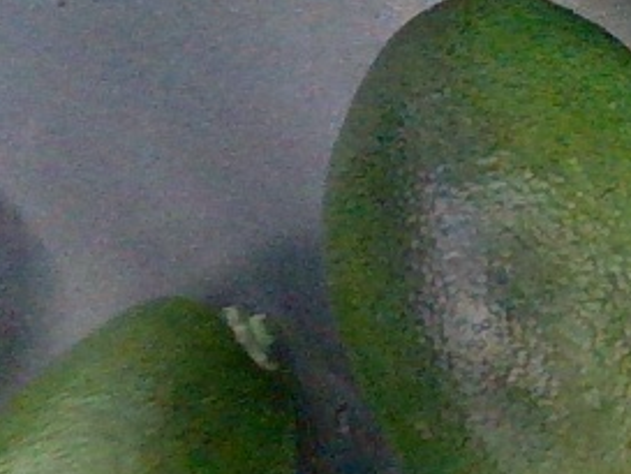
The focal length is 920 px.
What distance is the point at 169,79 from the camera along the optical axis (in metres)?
0.14

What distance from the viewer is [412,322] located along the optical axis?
0.301 ft

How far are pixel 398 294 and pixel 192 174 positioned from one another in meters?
0.06

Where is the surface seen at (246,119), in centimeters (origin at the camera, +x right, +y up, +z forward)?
(-1.0, 1.7, 14.3)

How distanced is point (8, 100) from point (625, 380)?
10.4 centimetres

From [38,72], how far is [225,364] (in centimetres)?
5.6

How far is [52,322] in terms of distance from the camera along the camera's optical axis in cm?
14.9

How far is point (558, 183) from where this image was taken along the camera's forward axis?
3.35 inches

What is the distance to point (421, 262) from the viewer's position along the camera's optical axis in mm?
91

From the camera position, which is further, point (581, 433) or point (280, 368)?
point (280, 368)

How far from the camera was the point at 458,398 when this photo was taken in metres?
0.09

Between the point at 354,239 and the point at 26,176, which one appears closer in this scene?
the point at 354,239

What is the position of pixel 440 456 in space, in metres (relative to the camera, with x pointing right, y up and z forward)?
(0.013, -0.022, 0.092)

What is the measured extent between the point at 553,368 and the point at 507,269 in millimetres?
10

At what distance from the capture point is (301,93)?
0.14 metres

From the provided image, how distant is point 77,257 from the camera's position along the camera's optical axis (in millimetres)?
148

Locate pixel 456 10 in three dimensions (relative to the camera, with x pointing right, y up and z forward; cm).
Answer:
(1.5, 2.4, 9.9)

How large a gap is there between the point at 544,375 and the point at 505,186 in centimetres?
1.8

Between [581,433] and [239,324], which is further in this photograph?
[239,324]

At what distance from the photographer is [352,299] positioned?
3.93 inches

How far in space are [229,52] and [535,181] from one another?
7.0 centimetres
